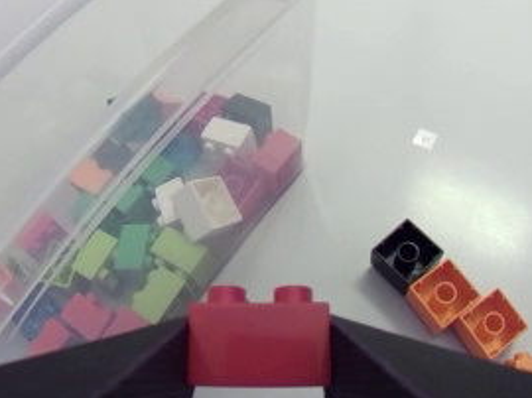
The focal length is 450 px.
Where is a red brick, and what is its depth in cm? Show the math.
Location: (257, 331)
Edge pixels: (259, 302), (259, 387)
Span in the image = 387 - 302 = 85 px
Real span ≈ 1.9 cm
Depth = focal length * real span / span in the image = 450 * 1.9 / 85 = 10.1 cm
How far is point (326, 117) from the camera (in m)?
0.342
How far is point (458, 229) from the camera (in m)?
0.275
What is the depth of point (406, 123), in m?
0.326
